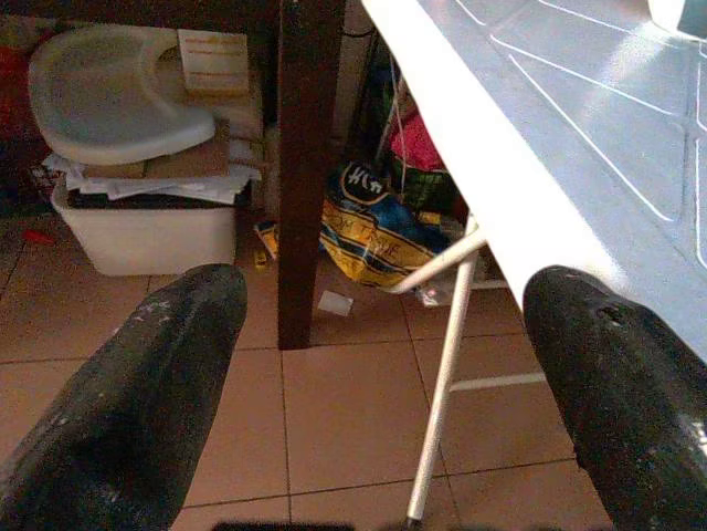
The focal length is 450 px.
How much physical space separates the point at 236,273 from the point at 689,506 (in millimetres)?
88

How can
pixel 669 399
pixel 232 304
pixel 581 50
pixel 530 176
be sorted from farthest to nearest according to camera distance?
1. pixel 581 50
2. pixel 530 176
3. pixel 232 304
4. pixel 669 399

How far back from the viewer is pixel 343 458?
0.791 m

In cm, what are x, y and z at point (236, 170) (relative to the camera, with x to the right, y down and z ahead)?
(-23.2, -18.4, 85.8)

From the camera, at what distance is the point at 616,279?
0.431ft

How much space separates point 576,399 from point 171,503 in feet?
0.229

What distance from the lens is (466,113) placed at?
22.5 cm

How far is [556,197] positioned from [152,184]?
31.21 inches

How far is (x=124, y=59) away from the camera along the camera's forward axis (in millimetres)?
924

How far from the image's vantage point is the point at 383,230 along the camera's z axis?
861 mm

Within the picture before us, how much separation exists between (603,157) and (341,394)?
75.1 cm

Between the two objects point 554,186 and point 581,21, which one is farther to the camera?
point 581,21

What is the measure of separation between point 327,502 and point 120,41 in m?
0.997

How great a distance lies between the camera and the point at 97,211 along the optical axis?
32.21 inches

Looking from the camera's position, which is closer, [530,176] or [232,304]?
[232,304]

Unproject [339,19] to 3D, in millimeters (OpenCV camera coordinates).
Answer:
(-18, -245, 440)

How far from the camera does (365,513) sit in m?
0.740

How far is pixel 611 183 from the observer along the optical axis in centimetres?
16.6

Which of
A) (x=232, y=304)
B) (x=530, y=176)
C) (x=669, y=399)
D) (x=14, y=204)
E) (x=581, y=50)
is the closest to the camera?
(x=669, y=399)

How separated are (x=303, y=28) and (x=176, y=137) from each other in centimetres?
48.8

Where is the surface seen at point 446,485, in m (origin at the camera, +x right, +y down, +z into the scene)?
(0.154, 0.376, 0.774)

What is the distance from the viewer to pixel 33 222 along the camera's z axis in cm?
101.7

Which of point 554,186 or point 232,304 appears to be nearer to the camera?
point 232,304
